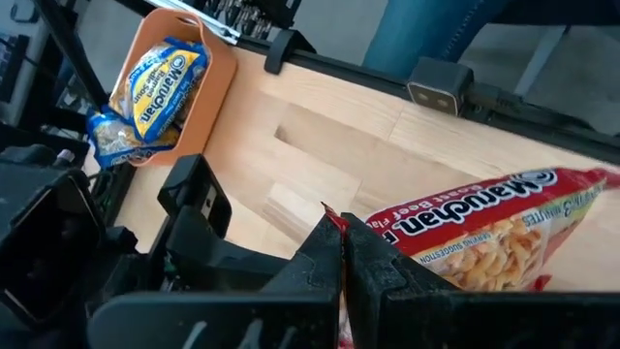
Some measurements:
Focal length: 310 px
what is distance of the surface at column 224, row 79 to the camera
about 16.9 in
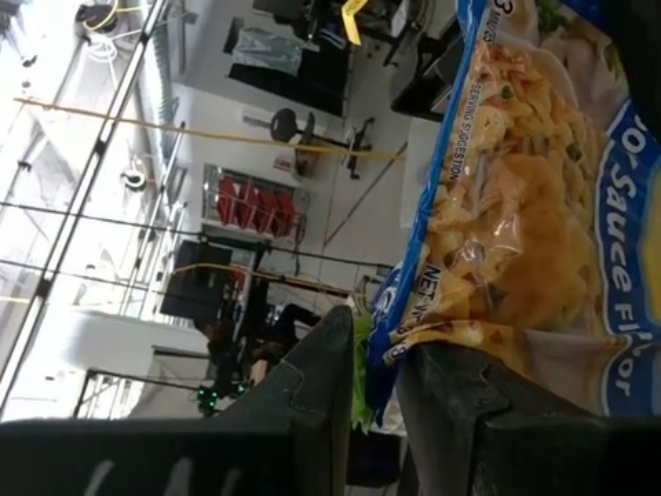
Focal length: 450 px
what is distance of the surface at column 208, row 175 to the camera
about 208.0 in
